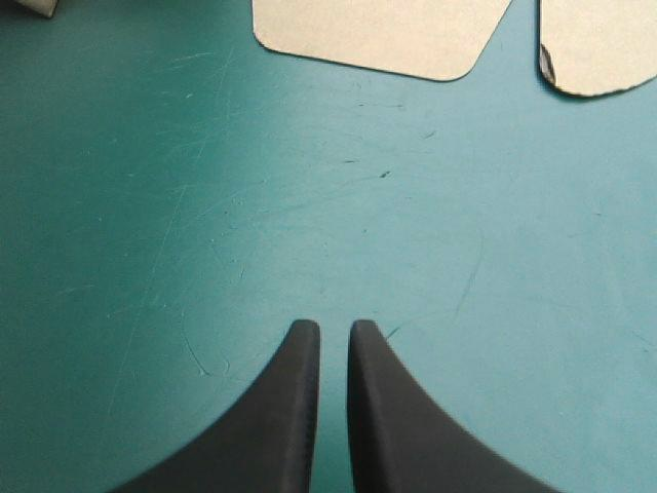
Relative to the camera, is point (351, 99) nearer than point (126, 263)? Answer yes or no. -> no
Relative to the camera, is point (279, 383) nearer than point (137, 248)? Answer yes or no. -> yes
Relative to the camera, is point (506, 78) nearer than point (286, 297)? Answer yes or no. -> no
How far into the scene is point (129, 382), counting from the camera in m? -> 0.211
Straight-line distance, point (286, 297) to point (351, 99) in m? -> 0.111
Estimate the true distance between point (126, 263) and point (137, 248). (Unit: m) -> 0.008
